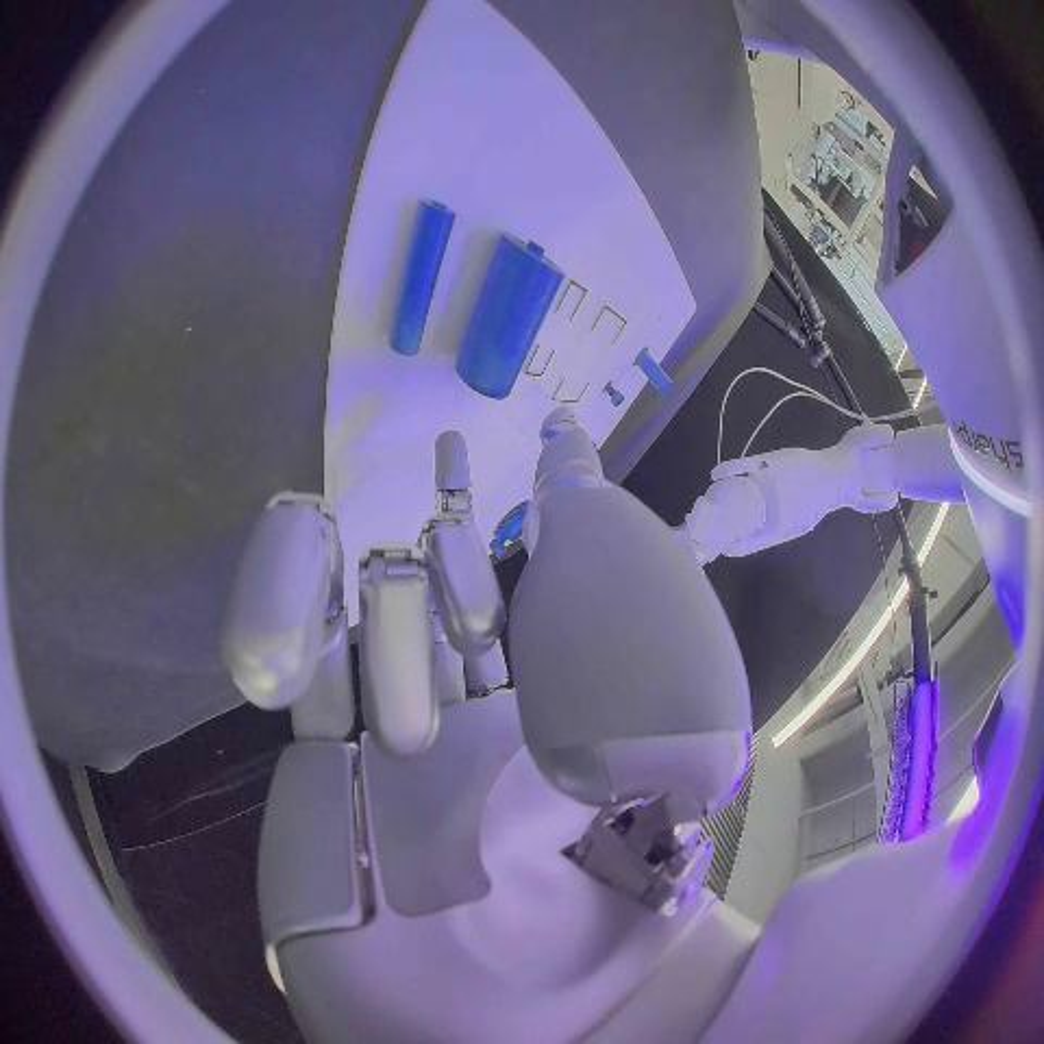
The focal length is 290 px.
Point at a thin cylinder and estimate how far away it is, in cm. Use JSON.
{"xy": [418, 275], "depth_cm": 9.2}
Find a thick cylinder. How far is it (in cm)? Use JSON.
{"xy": [505, 316], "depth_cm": 12.3}
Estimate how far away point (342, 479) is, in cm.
15.8
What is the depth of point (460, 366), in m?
0.145
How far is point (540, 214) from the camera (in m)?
0.113
